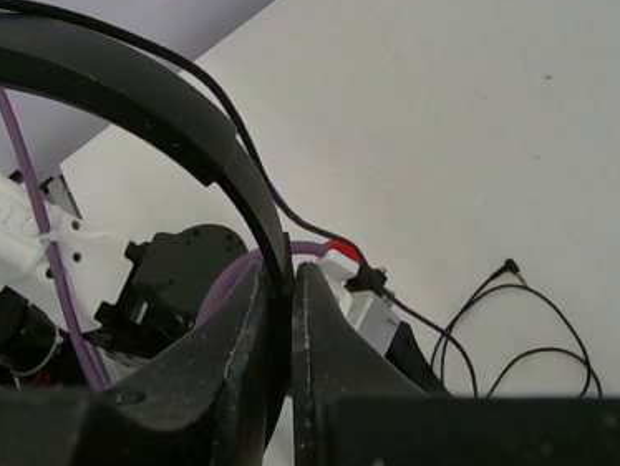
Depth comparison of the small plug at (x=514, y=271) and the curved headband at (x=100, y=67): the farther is the small plug.
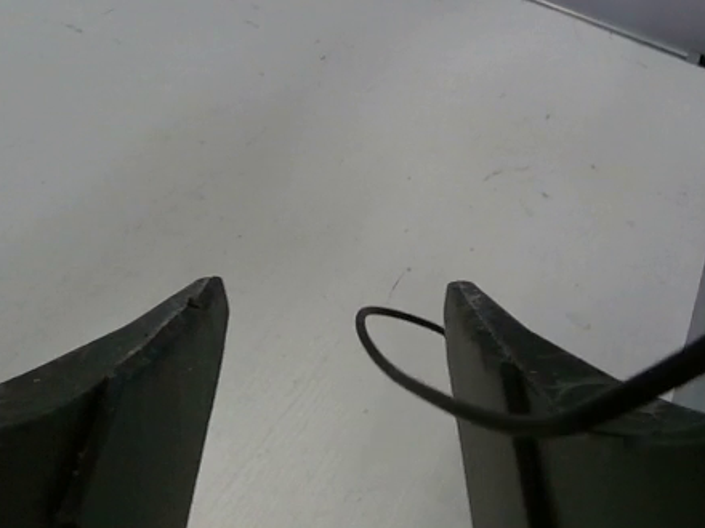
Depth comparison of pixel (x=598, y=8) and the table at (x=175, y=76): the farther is pixel (x=598, y=8).
